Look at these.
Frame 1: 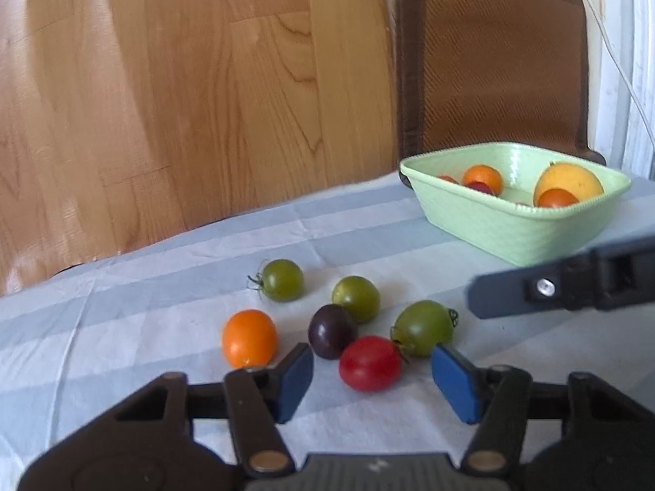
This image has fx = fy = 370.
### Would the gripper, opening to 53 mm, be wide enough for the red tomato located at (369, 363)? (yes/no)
Yes

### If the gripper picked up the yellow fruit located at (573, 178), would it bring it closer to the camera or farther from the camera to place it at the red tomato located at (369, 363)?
closer

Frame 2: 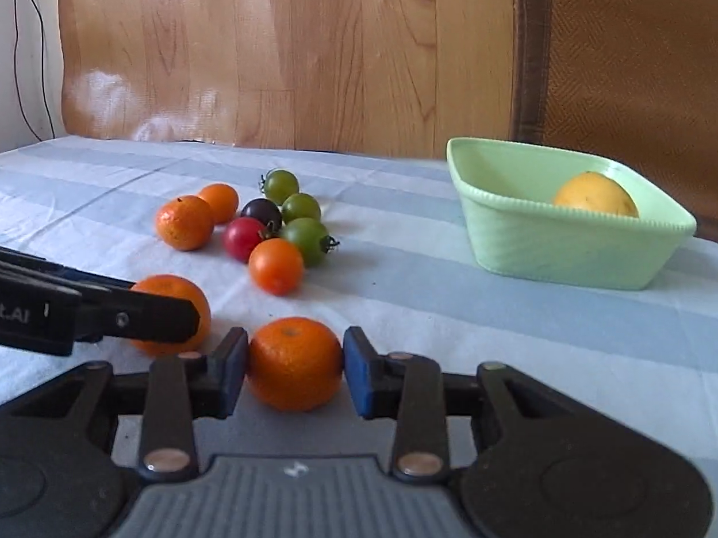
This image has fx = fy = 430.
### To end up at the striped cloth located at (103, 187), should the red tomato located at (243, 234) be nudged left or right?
left

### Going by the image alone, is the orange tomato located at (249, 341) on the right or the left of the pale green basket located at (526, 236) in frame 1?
left

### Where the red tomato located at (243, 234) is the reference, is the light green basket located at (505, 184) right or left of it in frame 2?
right

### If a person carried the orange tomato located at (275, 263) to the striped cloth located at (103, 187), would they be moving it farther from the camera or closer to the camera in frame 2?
farther

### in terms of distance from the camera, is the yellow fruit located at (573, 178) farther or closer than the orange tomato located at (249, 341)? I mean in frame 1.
farther

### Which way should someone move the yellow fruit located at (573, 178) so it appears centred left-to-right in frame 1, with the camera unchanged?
left

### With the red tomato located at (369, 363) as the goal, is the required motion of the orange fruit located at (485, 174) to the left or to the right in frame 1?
left

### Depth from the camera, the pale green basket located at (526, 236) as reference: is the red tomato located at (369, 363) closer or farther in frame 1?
closer

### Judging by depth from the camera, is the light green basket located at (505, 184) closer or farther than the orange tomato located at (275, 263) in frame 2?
farther

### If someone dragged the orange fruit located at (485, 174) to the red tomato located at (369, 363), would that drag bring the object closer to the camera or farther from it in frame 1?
closer

